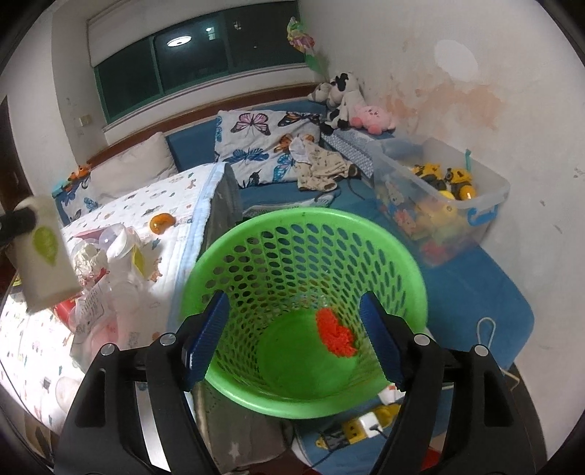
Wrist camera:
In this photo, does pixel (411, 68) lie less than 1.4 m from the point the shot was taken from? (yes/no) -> yes
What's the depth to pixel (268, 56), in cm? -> roughly 156.0 cm
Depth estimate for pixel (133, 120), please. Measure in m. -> roughly 1.476 m
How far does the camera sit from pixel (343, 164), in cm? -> roughly 99.8 cm
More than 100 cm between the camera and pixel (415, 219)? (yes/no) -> no
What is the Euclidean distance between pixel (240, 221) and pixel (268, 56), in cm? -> roughly 176.8 cm
